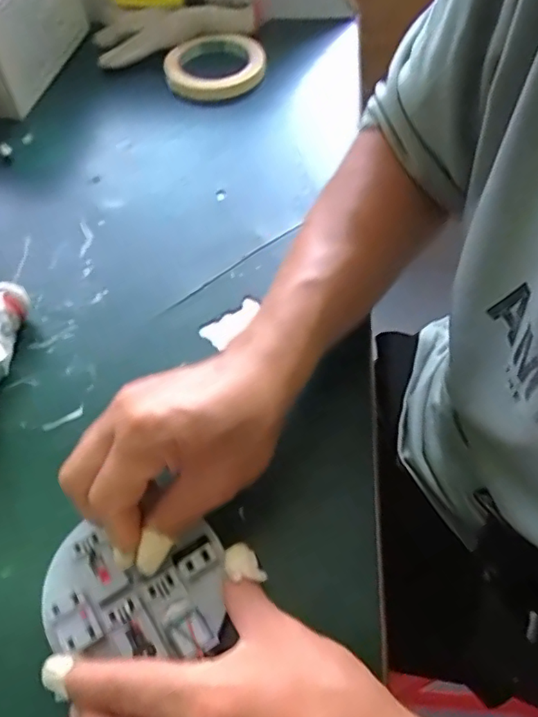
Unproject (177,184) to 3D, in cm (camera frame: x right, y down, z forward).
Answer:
(-8.7, -16.2, 53.2)

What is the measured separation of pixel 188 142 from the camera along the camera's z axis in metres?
0.57

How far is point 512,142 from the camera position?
265 millimetres

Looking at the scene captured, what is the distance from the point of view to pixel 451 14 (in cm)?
29.6

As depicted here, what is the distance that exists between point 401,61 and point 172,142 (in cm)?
27.1

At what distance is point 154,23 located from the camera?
0.64 metres

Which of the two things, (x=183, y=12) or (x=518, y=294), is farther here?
(x=183, y=12)

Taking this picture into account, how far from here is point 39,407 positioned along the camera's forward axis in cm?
38.0

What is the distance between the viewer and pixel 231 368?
0.31 metres

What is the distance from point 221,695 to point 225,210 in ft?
1.32

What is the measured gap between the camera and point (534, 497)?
0.31 metres

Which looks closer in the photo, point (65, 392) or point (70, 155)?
point (65, 392)

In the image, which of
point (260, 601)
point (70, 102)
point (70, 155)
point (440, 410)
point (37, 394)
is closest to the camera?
point (260, 601)

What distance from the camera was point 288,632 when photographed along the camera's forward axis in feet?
0.86

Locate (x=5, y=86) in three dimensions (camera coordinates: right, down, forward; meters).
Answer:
(-0.277, -0.282, 0.590)

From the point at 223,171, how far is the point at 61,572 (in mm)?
388

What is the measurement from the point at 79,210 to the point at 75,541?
318 mm

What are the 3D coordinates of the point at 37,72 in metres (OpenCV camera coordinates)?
(-0.253, -0.309, 0.618)

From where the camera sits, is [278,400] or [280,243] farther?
[280,243]

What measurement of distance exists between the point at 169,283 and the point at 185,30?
1.183 feet

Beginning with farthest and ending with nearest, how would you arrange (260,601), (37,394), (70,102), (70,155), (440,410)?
(70,102) > (70,155) > (440,410) > (37,394) > (260,601)

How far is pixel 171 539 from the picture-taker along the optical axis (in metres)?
0.29

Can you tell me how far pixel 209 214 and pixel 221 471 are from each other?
0.29 meters
